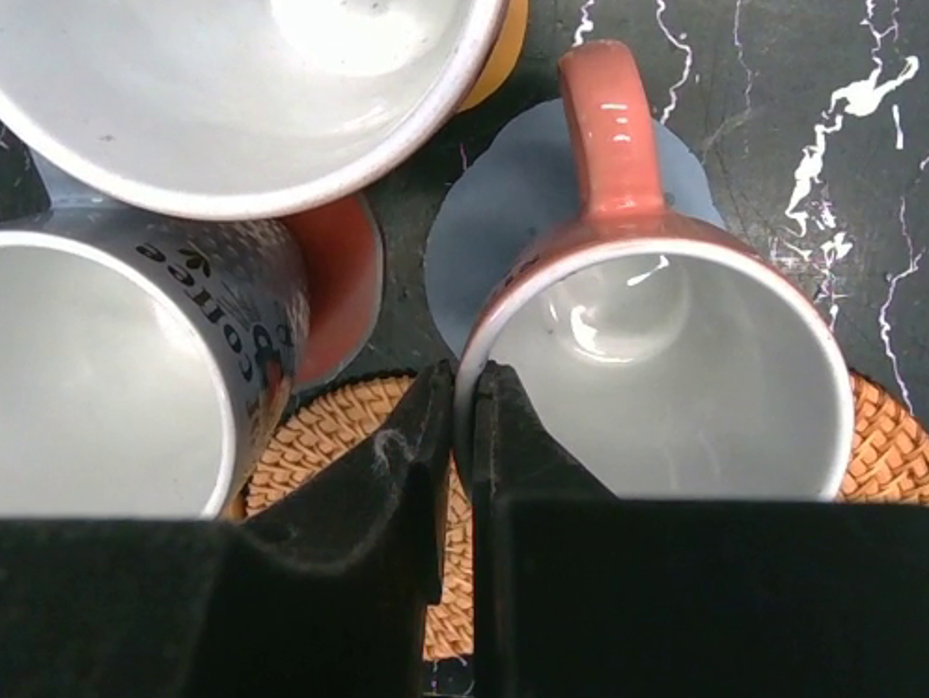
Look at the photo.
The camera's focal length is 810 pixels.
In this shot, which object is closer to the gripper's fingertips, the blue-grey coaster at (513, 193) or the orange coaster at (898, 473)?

the blue-grey coaster

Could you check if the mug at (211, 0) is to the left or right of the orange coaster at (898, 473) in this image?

left

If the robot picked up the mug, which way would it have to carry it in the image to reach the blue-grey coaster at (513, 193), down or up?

down

